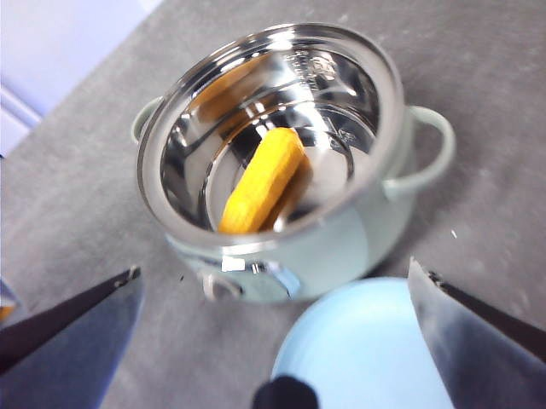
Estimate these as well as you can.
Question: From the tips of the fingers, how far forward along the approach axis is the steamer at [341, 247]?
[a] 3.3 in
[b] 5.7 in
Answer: b

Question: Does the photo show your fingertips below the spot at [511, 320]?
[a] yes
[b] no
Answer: b

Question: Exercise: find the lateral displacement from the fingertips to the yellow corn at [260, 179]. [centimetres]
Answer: 1.7 cm to the left

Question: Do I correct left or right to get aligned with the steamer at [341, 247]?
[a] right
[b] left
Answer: a

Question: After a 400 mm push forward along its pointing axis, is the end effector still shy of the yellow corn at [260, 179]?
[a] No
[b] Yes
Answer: a

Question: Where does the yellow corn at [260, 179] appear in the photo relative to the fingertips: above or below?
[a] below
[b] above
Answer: b

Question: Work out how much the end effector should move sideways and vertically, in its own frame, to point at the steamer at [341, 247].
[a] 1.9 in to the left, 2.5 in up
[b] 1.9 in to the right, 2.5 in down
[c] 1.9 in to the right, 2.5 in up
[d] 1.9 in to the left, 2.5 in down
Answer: b

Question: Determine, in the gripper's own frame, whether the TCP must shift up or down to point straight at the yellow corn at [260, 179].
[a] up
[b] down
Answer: b

